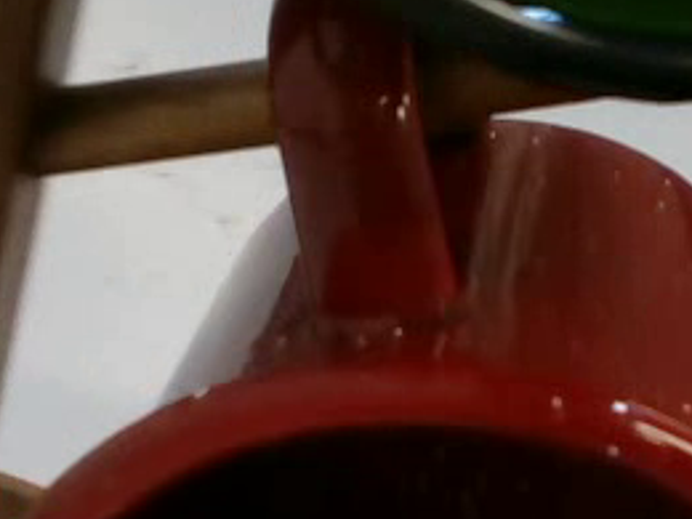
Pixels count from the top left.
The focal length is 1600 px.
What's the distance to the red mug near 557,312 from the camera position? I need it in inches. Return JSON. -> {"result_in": 5.5}
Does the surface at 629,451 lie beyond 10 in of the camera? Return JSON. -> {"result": false}
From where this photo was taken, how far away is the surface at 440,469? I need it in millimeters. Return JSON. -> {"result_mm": 199}
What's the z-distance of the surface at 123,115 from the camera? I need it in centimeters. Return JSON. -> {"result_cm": 17.3}
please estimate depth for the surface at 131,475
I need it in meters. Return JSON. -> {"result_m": 0.133}
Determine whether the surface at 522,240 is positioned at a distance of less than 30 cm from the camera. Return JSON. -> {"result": true}
